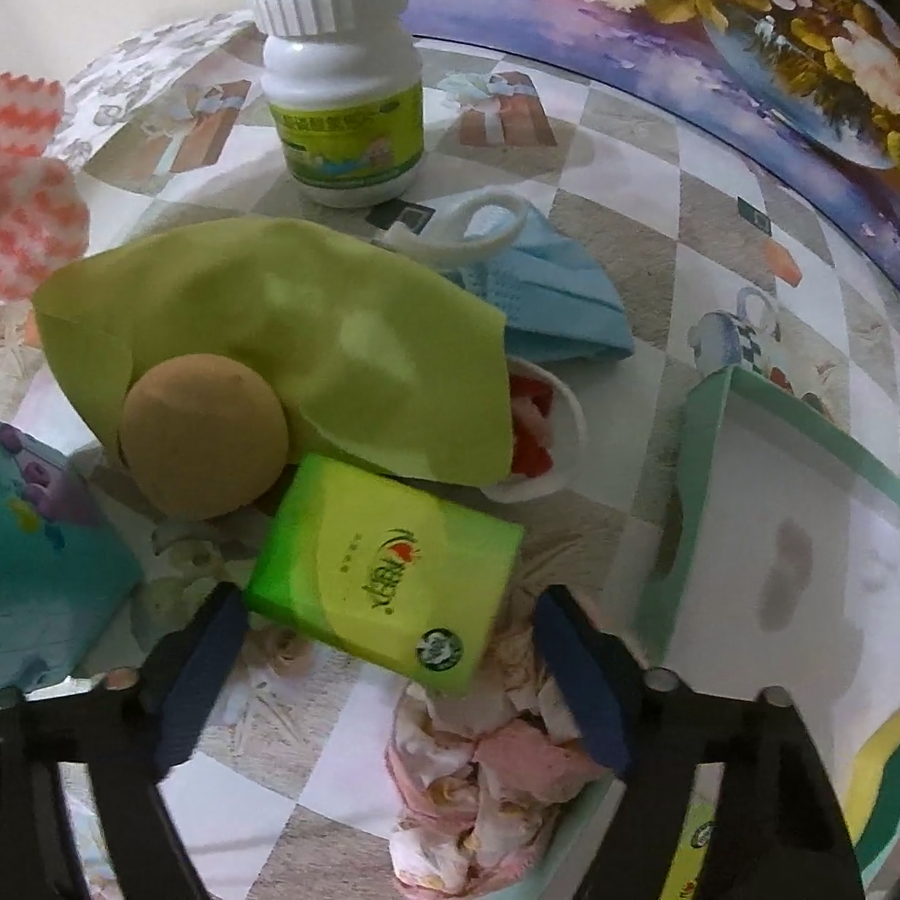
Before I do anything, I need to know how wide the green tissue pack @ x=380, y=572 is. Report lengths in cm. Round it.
~6 centimeters
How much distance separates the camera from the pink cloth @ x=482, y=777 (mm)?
~97 millimeters
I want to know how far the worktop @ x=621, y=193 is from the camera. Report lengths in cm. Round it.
~16 centimeters
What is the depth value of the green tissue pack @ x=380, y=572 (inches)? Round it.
~4 inches
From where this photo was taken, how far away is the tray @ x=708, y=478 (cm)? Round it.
~10 centimeters
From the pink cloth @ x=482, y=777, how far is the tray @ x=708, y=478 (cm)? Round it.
~10 centimeters
